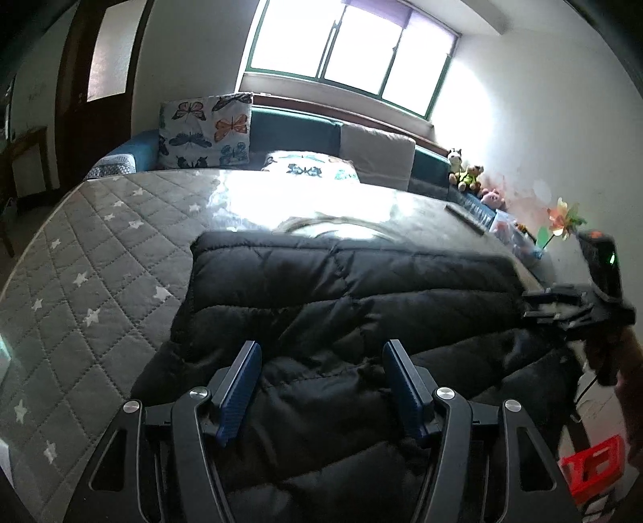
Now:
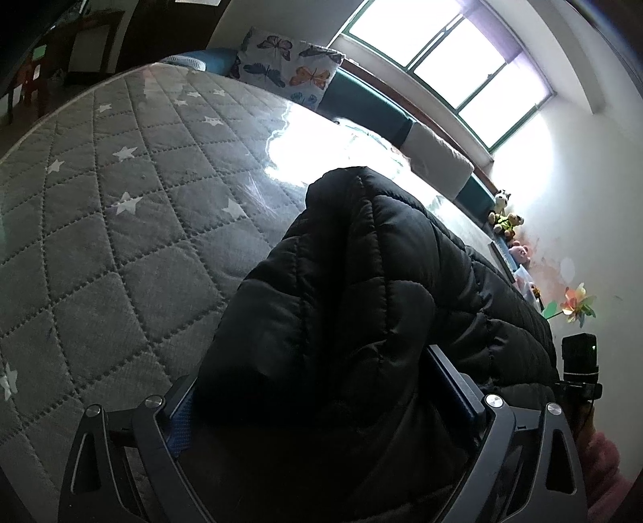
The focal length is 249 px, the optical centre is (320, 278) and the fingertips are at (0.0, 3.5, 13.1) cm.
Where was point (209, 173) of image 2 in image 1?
[139, 271]
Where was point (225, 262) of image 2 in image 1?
[161, 335]
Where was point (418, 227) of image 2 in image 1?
[223, 265]
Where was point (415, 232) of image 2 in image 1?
[219, 270]
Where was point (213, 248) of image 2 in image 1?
[152, 327]
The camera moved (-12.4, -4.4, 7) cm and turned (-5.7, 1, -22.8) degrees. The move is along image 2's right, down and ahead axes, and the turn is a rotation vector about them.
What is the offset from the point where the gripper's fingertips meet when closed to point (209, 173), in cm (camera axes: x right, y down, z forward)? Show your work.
In image 1: (139, 271)
Lens distortion: too large to triangulate
Depth ~ 18.3 cm
Right of the camera ~ -9.5 cm
Down from the camera ~ -9.0 cm
Offset = (right, down, depth) - fingertips = (-9.5, -9.0, 18.3) - (0.0, 3.5, 13.1) = (-9.5, -12.5, 5.2) cm
If I closed now, would that point be between the fingertips? no
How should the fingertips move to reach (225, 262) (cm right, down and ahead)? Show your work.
In image 1: (161, 335)
Lens distortion: too large to triangulate
Depth ~ 15.0 cm
Right of the camera ~ -6.1 cm
Down from the camera ~ -1.1 cm
Offset = (right, down, depth) - fingertips = (-6.1, -1.1, 15.0) - (0.0, 3.5, 13.1) = (-6.1, -4.6, 1.9) cm
If I closed now, would that point be between the fingertips? no
